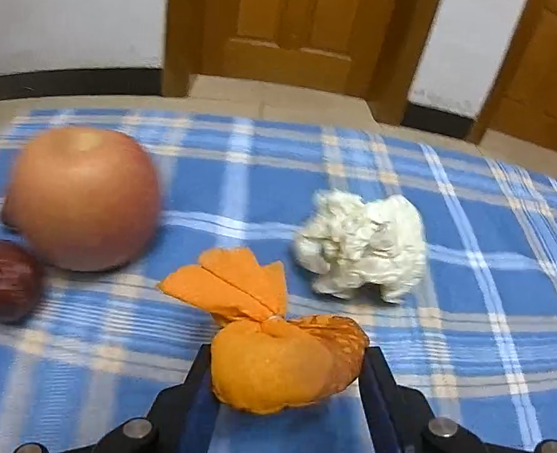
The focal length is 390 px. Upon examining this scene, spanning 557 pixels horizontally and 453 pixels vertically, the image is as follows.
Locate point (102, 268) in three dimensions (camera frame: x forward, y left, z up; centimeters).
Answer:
(16.7, 8.3, -1.8)

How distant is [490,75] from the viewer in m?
1.36

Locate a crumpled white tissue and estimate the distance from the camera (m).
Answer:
(363, 253), 0.160 m

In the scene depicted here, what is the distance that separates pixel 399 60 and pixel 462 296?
55.79 inches

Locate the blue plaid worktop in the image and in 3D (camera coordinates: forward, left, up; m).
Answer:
(519, 281), at (0.208, -0.153, -0.033)

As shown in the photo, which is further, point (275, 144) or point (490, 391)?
point (275, 144)

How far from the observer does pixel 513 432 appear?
0.452 ft

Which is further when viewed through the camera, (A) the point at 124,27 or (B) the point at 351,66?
(B) the point at 351,66

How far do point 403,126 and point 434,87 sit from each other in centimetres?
22.1

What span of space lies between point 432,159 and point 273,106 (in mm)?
1295

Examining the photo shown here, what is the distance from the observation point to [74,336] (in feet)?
0.48

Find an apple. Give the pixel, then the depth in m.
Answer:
(85,197), 0.143 m

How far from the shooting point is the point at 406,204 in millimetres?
161

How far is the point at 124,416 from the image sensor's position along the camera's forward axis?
128 mm

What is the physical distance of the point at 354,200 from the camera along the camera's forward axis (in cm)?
17.3

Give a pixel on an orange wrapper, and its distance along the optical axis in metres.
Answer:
[282,366], 0.098 metres

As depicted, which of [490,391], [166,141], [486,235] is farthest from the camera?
[166,141]

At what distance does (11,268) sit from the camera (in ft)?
0.45

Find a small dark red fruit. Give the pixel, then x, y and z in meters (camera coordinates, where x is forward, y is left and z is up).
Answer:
(4,278), at (0.136, 0.120, -0.020)

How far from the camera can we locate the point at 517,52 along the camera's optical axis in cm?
126.9

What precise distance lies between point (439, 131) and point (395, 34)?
47.4cm

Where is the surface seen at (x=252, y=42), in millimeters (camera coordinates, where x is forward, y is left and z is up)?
(1514, 117, 786)
